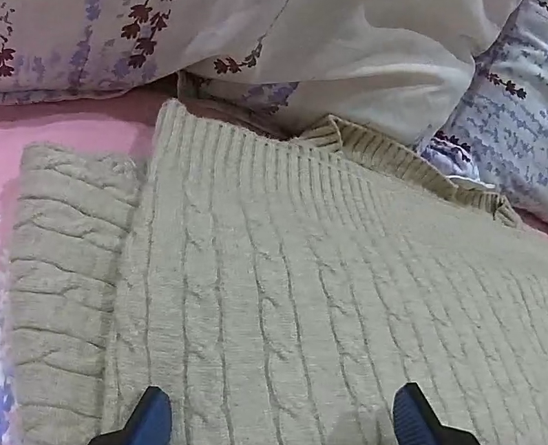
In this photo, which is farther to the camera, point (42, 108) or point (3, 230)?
point (42, 108)

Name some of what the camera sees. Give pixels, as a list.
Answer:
- beige cable-knit sweater (319, 306)

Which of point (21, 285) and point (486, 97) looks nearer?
point (21, 285)

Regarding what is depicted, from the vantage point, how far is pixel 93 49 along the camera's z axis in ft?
0.552

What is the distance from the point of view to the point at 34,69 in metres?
0.165

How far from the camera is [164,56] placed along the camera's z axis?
0.604ft

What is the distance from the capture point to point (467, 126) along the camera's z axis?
308 millimetres

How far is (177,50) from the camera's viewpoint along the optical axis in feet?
0.595

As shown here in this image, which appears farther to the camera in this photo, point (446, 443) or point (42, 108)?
point (42, 108)

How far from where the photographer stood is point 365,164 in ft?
0.833

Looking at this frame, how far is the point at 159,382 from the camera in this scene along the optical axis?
0.110 m

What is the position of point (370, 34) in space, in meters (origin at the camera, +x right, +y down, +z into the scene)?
(0.047, -0.096, 0.195)

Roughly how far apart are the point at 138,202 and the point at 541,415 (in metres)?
0.194

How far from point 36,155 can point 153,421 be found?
107mm

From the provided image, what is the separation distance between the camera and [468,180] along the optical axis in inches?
11.48

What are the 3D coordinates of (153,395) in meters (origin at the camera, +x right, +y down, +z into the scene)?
(-0.031, 0.043, 0.098)

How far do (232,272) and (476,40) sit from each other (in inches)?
8.98

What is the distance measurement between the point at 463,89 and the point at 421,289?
0.163 metres
